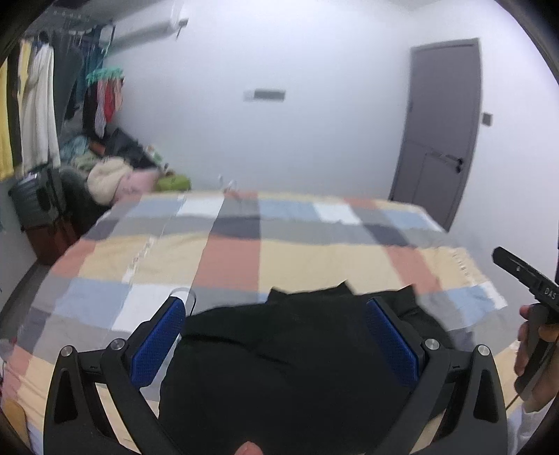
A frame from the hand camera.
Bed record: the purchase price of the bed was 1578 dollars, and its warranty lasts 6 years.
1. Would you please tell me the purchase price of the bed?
The purchase price of the bed was 1578 dollars.
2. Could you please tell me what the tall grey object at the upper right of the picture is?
It is a closed door.
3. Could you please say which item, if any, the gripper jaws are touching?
The jaws appear to be touching the black garment spread out in front of them.
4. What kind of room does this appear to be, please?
A bedroom
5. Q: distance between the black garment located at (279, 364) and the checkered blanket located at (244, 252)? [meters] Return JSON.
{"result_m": 0.46}
